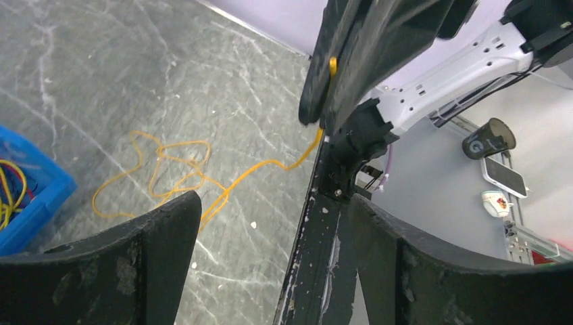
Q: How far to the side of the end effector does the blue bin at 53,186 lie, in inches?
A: 10.4 in to the left
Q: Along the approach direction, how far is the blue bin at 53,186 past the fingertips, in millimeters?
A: ~108 mm
